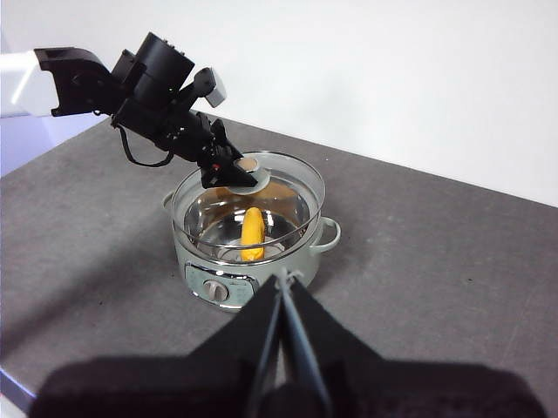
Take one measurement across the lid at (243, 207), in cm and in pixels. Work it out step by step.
Actual span ≈ 24.2 cm
Opposite edges: (172, 214), (323, 201)
Apparent span = √((323 - 172)² + (214 - 201)²) = 152 px
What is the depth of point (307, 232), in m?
0.60
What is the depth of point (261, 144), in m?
1.01
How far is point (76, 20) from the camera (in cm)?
113.0
